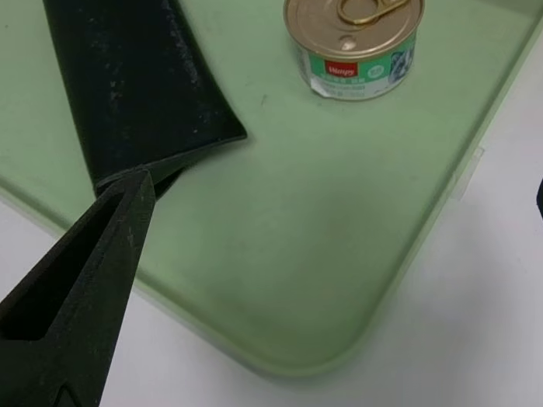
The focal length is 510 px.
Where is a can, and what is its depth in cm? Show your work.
Pixel: (353, 8)
Opposite edges: (287, 27), (416, 27)
Size in pixels = 416 - 287 = 129 px
Physical size ~ 6.0 cm
Depth = focal length * physical size / size in pixels = 510 * 6.0 / 129 = 23.7 cm
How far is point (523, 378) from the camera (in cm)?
19.4
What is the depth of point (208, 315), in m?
0.219
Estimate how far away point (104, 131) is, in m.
0.219
